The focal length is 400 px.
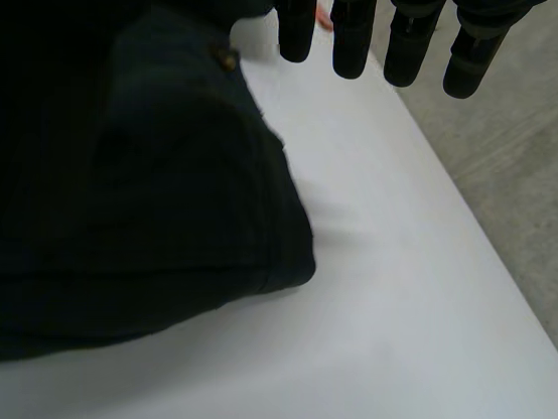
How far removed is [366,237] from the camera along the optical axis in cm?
27.9

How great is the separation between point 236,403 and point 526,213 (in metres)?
0.476

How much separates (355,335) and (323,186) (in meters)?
0.110

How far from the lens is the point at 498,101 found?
1.725 feet

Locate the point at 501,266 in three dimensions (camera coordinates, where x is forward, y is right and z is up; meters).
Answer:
(0.483, 0.272, -0.070)

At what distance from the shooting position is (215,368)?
5.72 inches

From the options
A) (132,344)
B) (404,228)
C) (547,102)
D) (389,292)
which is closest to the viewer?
(132,344)

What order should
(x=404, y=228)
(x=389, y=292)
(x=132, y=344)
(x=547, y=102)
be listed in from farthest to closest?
(x=547, y=102) → (x=404, y=228) → (x=389, y=292) → (x=132, y=344)

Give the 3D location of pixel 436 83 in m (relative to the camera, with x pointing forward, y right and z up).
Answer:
(0.590, 0.233, 0.187)

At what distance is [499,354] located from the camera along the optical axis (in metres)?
0.324

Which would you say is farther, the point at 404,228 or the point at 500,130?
the point at 500,130

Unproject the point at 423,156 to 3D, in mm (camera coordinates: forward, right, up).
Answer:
(519, 188, 69)

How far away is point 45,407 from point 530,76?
593mm

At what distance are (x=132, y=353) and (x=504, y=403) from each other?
274 millimetres

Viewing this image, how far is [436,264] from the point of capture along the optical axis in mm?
338

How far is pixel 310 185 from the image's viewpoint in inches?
10.58

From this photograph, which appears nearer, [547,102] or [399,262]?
[399,262]

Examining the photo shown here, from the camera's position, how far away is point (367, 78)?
1.803 feet

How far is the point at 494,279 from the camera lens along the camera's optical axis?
43.2 centimetres

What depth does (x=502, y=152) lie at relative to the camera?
1.691 ft

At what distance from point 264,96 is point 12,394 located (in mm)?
246

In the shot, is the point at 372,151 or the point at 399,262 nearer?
the point at 399,262

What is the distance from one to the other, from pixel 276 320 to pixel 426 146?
46.6 cm
